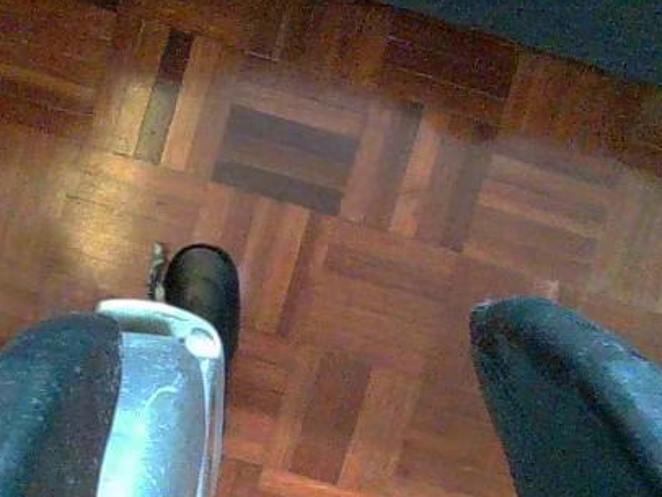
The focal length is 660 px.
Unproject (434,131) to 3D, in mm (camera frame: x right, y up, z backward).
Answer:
(102, 116, -666)

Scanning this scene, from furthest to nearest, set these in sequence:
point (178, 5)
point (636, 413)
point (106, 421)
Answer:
point (178, 5), point (106, 421), point (636, 413)

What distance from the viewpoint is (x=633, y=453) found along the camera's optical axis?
0.208ft

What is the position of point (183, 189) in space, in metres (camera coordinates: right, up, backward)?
(-0.145, 0.057, -0.635)

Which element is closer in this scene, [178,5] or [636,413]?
[636,413]

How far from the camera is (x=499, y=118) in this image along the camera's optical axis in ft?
2.207

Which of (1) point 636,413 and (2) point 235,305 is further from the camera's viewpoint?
(2) point 235,305

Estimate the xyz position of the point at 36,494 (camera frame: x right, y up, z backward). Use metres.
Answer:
(-0.029, -0.024, -0.060)

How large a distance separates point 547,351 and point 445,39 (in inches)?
24.71

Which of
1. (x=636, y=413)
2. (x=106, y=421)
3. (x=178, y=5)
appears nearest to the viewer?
(x=636, y=413)

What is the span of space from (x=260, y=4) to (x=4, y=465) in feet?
2.088

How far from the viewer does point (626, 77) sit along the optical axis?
67.9cm

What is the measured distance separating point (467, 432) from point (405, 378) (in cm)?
8.8

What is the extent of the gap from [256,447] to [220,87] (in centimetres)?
36.4

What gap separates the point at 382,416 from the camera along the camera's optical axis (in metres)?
0.672

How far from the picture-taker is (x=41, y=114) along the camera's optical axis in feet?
2.038

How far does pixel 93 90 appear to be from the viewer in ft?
2.048

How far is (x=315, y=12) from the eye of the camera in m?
0.646

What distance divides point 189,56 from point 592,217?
0.436m

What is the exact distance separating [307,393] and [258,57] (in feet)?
1.108

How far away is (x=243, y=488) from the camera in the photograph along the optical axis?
66.1cm

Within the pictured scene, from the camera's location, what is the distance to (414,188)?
2.182 feet

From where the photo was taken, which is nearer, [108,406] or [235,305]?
[108,406]
